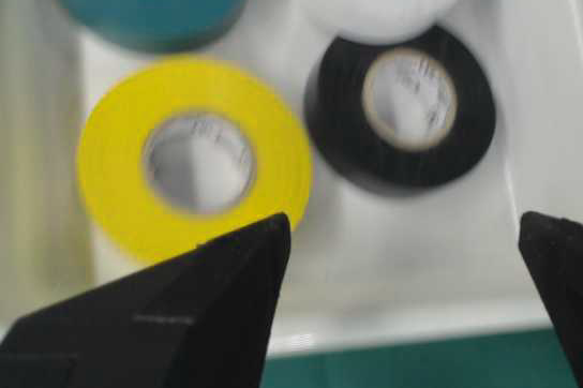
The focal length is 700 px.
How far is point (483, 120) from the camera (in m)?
0.263
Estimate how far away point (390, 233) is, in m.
0.263
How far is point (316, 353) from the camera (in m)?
0.247
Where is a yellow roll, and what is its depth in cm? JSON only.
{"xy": [194, 160], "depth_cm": 24.4}
